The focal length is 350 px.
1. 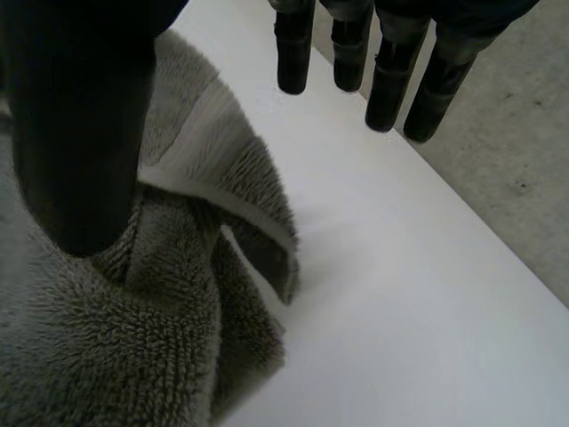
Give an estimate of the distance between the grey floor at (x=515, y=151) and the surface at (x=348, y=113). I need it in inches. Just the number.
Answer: 10.1
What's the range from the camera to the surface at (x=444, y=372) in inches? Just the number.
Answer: 12.9
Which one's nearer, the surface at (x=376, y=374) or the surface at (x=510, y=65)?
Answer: surface at (x=376, y=374)
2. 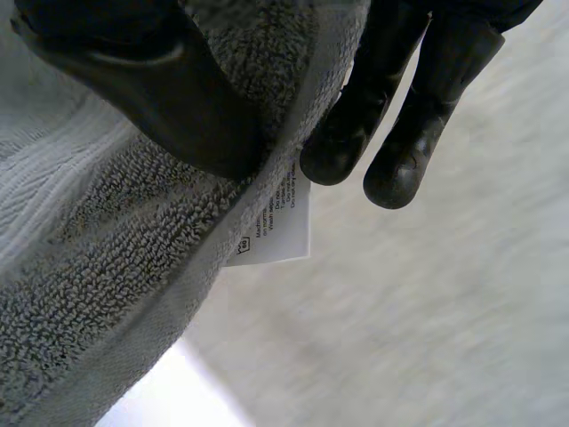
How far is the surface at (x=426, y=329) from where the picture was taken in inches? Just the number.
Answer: 19.8
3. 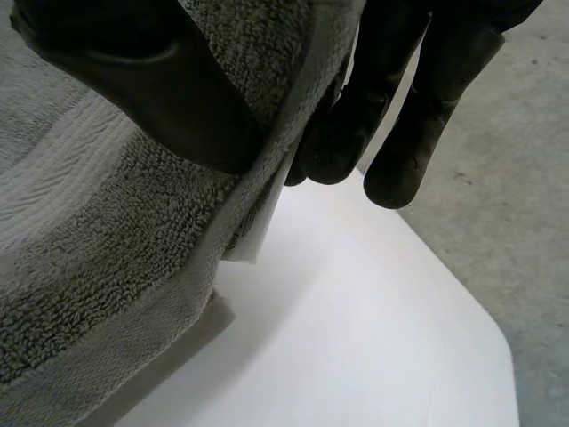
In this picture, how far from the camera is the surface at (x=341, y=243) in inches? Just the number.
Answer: 17.1
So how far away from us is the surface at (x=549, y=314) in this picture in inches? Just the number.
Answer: 19.7
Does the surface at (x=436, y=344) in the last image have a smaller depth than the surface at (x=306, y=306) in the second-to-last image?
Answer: yes
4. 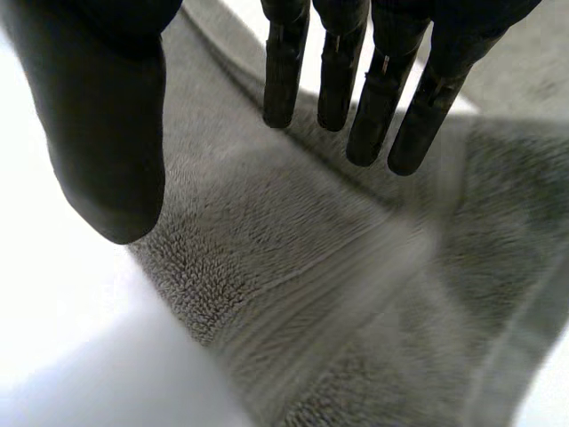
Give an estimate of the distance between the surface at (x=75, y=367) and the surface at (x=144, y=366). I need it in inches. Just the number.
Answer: 1.7
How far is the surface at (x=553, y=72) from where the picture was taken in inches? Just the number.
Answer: 18.3
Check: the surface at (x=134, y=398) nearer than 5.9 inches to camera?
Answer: no
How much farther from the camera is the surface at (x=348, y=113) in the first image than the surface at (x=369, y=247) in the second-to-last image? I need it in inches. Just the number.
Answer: 3.6
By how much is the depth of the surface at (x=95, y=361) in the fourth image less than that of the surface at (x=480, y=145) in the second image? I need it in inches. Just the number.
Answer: 10.2
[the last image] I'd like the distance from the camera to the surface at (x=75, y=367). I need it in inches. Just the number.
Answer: 8.8
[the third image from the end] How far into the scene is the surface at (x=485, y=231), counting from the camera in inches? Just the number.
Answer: 19.1
